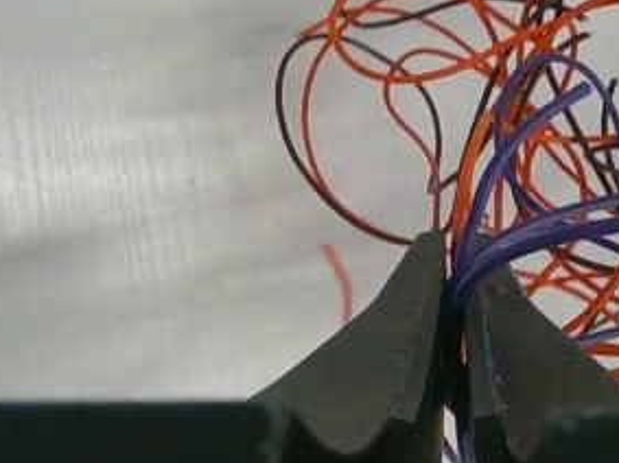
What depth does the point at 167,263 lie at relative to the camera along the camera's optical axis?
0.807 ft

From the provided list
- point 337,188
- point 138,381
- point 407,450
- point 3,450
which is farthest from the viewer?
point 337,188

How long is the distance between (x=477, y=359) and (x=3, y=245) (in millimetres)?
173

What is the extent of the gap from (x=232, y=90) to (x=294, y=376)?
19.1cm

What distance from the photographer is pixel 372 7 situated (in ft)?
0.933

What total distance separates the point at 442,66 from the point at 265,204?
8.2 centimetres

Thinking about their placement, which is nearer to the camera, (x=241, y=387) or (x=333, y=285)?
(x=241, y=387)

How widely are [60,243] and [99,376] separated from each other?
37 millimetres

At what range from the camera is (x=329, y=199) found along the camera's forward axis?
28.1 cm

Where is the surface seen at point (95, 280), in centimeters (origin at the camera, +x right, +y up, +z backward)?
(-5.7, -1.3, -23.8)

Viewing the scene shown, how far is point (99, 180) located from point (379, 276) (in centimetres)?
9.6

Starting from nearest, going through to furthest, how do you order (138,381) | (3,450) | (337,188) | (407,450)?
1. (3,450)
2. (407,450)
3. (138,381)
4. (337,188)

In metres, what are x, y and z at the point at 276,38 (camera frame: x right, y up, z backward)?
(-0.012, 0.062, -0.274)

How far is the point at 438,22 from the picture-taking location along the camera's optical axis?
0.979 ft

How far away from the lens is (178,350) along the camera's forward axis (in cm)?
24.8

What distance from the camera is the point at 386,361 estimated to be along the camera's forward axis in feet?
0.294

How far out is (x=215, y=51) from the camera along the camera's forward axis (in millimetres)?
266

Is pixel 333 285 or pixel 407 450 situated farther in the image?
pixel 333 285

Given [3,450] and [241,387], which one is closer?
[3,450]

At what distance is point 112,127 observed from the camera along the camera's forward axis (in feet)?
0.833

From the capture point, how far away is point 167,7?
10.19 inches

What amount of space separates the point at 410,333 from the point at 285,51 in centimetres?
19.1

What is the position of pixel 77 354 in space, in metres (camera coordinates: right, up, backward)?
(-0.061, -0.032, -0.238)
